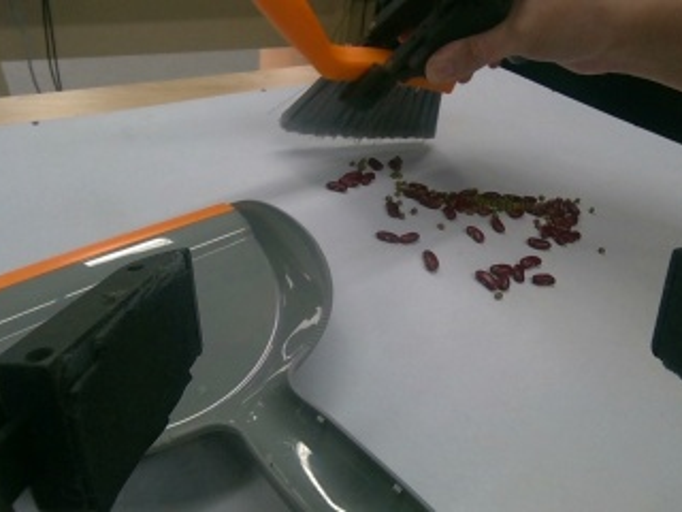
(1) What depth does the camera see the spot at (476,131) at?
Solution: 46.9cm
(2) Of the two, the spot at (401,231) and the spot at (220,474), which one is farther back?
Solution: the spot at (401,231)
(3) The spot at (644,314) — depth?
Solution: 27.1cm
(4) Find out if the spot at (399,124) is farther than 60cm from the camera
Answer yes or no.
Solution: no
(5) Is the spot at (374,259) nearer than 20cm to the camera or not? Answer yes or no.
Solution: no
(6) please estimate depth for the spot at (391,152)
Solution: 40.1cm
